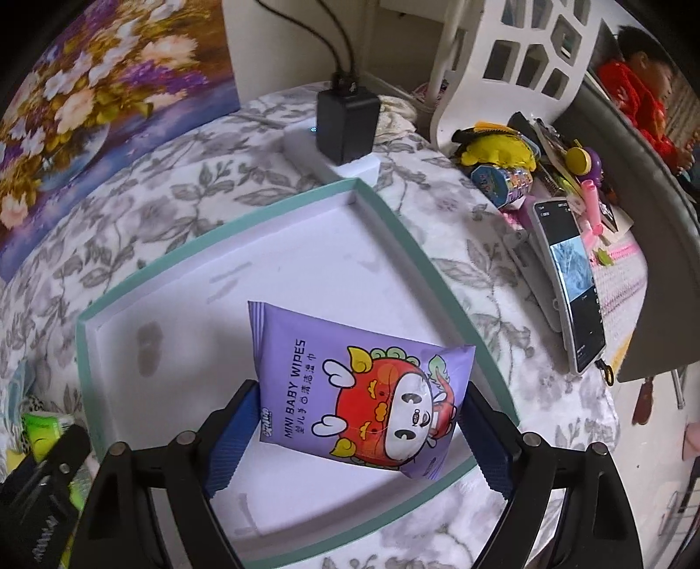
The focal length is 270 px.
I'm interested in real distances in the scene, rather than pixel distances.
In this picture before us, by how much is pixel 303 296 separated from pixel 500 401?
0.163m

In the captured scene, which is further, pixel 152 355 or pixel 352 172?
pixel 352 172

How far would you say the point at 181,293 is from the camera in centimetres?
19.0

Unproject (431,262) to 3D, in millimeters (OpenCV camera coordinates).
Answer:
(55, -33, 185)

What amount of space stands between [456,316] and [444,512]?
147 mm

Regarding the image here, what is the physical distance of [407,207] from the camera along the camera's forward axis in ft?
0.801

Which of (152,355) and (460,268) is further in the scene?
(460,268)

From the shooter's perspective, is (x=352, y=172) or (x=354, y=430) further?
(x=352, y=172)

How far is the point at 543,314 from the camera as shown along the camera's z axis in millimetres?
214

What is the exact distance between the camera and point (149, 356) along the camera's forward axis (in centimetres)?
16.8

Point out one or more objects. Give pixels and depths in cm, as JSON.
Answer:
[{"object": "grey flowered bedspread", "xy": [184, 184], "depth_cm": 23.6}, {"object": "shallow teal-edged tray", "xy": [411, 245], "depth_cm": 19.6}, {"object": "black charger", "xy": [348, 125], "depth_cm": 17.8}, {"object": "phone", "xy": [569, 285], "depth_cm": 18.2}]

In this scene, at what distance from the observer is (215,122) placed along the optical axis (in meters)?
0.292

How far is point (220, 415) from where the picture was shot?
0.079m

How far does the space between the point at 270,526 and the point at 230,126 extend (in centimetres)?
45.2

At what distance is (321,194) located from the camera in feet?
0.685

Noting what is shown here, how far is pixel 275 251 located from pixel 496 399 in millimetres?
206

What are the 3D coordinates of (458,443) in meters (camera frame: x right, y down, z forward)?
(0.075, 0.097, 0.166)

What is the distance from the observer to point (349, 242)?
8.66 inches
